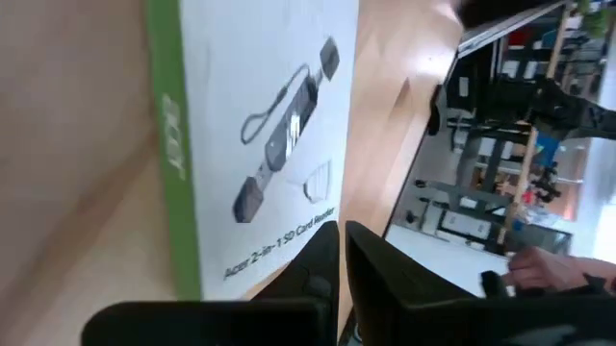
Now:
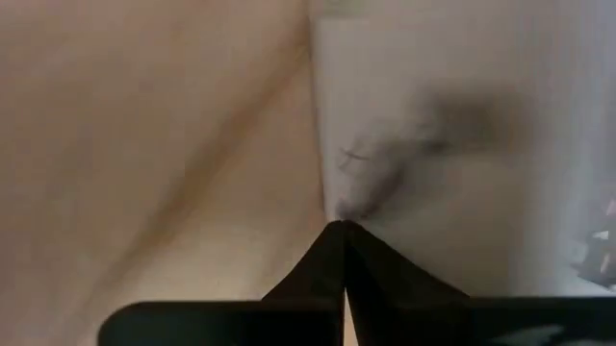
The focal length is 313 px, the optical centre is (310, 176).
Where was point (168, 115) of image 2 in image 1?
out of view
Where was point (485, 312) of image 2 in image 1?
on the gripper
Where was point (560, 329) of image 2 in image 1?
on the gripper
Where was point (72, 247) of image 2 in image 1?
out of view
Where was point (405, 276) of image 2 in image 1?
on the gripper
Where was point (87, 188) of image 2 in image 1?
out of view
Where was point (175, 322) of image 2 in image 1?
on the gripper
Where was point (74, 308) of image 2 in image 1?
out of view
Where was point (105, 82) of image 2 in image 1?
out of view
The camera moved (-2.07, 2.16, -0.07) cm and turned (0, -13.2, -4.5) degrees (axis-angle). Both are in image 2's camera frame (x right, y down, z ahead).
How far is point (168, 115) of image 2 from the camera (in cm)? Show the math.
Match in image 1: out of view, so can't triangulate
Depth ≈ 7.4 cm
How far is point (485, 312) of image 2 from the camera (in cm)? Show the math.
Match in image 1: it moves with the camera, so can't triangulate
Depth ≈ 3.5 cm
